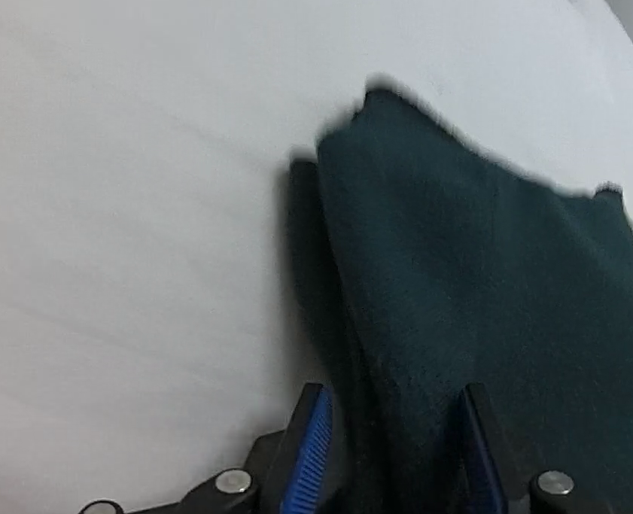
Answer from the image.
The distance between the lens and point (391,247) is 0.152 m.
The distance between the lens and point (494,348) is 0.149 m.
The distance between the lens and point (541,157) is 0.305 m.
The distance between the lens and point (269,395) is 0.140 m.
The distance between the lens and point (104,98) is 0.153 m.
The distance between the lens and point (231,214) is 0.161 m.
